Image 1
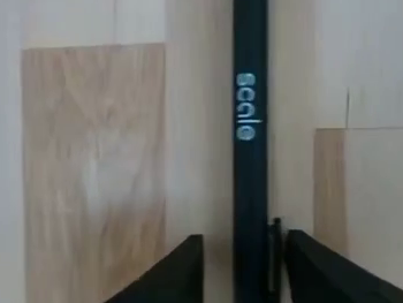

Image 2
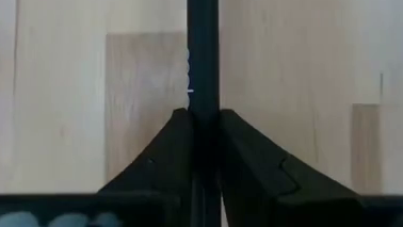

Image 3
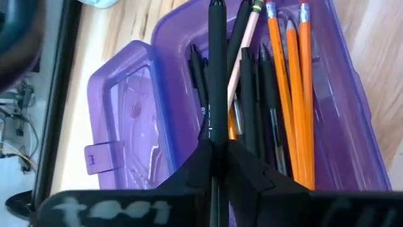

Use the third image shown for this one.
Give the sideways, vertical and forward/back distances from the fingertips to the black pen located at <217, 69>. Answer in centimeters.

0.3 cm left, 4.3 cm up and 0.1 cm back, relative to the hand.

